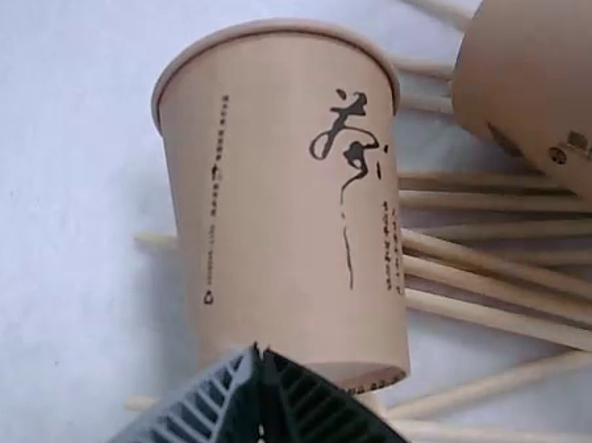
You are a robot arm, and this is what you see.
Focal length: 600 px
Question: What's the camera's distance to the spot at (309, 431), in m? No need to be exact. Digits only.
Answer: 0.10

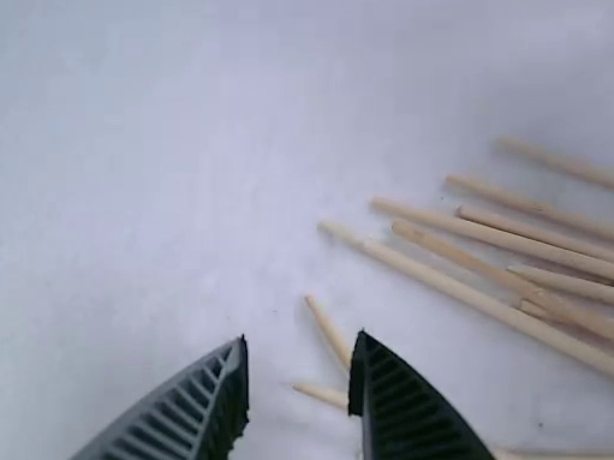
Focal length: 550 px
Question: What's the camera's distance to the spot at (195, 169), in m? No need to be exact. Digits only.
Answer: 0.22

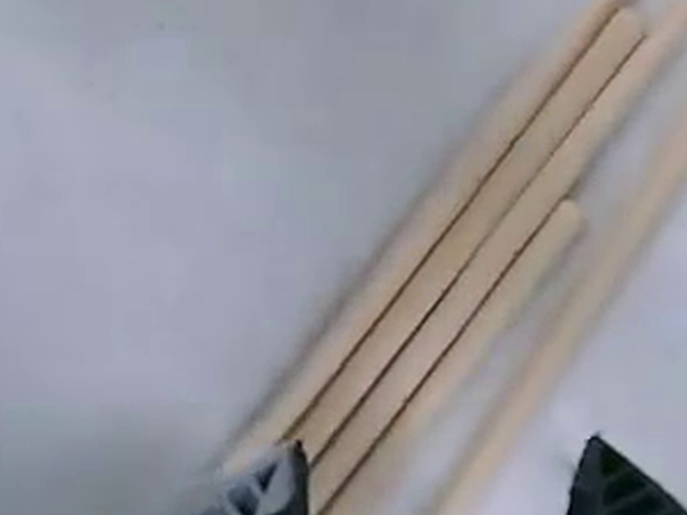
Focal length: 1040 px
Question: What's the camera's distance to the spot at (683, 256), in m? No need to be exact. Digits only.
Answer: 0.17

